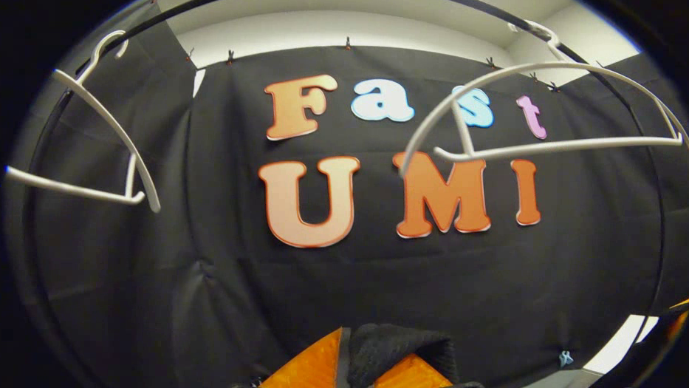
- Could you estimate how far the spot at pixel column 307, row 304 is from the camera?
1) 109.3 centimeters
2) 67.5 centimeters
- 2) 67.5 centimeters
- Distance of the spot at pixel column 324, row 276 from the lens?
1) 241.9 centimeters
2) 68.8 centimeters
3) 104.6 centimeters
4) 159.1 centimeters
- 2) 68.8 centimeters
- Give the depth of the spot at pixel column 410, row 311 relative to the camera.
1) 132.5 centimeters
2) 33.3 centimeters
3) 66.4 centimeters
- 3) 66.4 centimeters
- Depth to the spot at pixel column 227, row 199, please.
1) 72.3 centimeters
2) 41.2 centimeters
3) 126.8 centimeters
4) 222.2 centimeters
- 1) 72.3 centimeters
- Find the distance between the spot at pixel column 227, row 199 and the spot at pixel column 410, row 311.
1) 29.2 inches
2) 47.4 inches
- 1) 29.2 inches
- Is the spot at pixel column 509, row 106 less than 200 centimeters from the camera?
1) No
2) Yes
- 2) Yes
